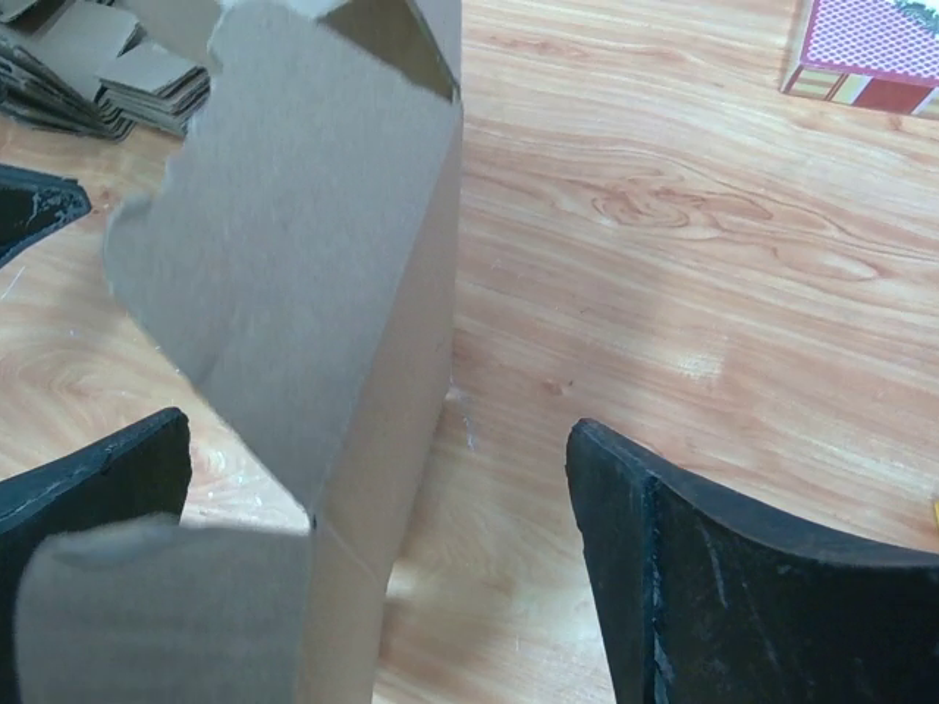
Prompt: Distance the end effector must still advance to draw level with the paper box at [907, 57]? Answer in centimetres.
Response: 20.6 cm.

